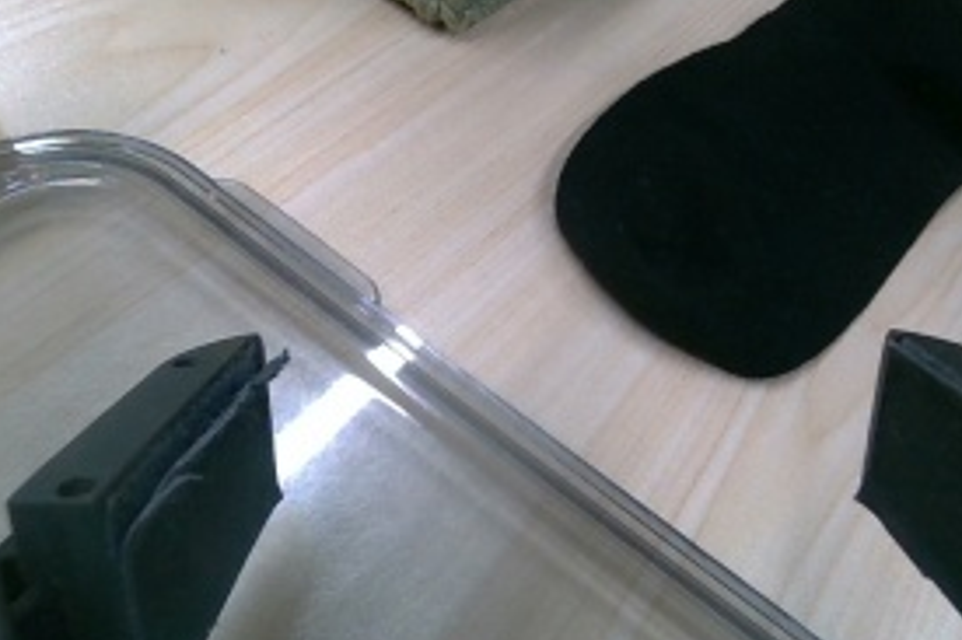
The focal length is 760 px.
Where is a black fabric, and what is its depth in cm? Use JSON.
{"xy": [760, 176], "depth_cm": 19.6}
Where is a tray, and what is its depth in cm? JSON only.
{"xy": [474, 603], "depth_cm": 12.6}
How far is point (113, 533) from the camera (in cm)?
6.1
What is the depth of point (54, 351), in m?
0.133
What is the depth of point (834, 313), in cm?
17.8
